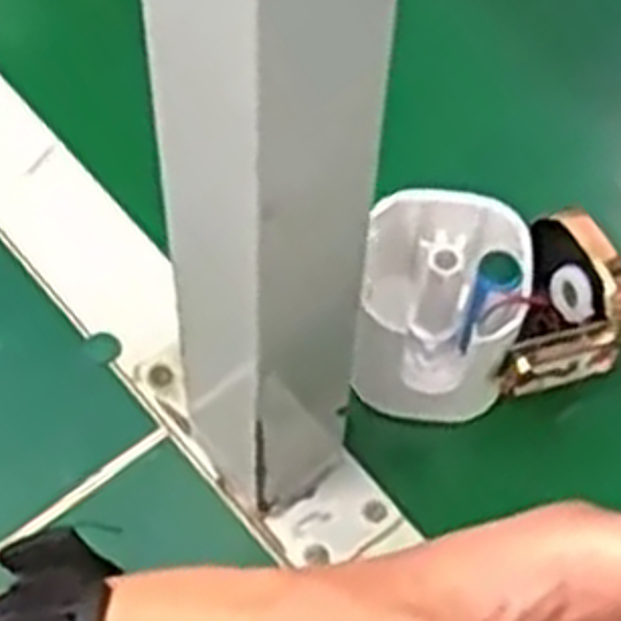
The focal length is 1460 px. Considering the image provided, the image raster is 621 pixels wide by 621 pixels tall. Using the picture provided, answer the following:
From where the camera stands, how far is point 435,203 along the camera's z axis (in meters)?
0.49

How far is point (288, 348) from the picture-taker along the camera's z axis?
40.4 centimetres

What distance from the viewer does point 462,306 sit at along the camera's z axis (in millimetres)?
496

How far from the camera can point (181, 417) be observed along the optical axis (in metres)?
0.50

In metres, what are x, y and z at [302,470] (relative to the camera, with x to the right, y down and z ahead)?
(-0.003, 0.053, 0.488)

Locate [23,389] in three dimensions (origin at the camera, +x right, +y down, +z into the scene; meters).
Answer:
(-0.102, 0.028, 0.513)

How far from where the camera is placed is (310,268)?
367mm

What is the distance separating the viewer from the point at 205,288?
0.39m

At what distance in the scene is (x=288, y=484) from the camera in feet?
1.60

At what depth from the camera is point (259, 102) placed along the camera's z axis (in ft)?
0.94

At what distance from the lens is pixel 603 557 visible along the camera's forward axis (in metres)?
0.31

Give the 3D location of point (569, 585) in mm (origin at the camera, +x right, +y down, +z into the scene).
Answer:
(55, 58, 312)
